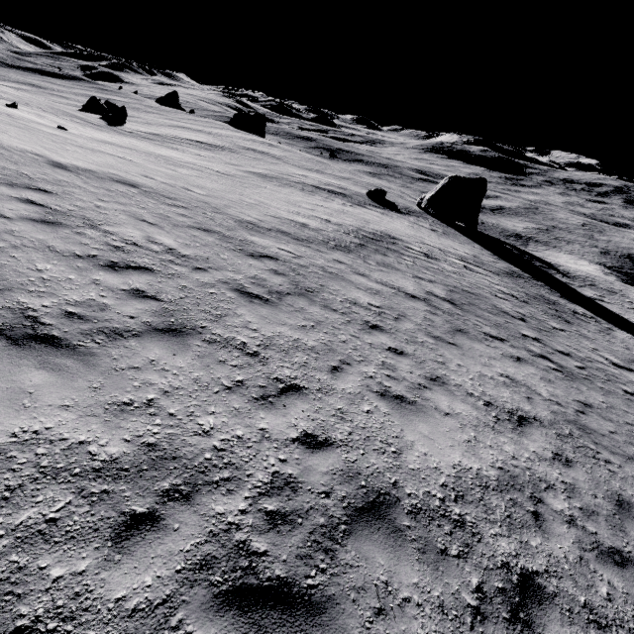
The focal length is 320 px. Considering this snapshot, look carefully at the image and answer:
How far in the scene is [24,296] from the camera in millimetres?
4715

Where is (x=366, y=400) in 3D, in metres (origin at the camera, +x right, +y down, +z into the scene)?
(0.93, 1.59, 6.03)

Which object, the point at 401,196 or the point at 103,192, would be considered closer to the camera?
the point at 103,192

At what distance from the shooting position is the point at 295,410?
5.11m

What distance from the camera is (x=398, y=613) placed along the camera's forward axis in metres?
3.35

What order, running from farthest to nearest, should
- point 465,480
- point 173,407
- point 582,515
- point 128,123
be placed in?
point 128,123 > point 582,515 > point 465,480 > point 173,407

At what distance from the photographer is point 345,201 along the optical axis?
101 ft

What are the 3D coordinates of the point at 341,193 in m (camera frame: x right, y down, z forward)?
(2.65, -13.47, 34.62)

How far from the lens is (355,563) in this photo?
11.8ft

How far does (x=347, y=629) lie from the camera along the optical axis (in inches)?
120

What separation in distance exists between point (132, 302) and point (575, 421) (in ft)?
36.6

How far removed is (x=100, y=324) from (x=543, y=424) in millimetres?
9742

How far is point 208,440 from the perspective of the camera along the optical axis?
404cm

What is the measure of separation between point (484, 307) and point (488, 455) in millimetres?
10201

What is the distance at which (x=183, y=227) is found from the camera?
9.77 meters

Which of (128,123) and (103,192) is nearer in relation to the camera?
(103,192)

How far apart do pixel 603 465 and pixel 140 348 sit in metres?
10.1

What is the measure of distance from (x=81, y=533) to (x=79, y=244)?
5.78 m

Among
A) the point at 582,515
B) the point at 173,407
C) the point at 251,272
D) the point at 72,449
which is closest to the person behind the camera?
the point at 72,449

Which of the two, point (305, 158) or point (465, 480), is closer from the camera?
point (465, 480)

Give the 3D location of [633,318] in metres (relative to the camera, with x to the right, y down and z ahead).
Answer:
(27.83, 0.13, 27.88)

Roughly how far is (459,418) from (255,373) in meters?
4.44

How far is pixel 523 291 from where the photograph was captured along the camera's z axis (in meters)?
21.7
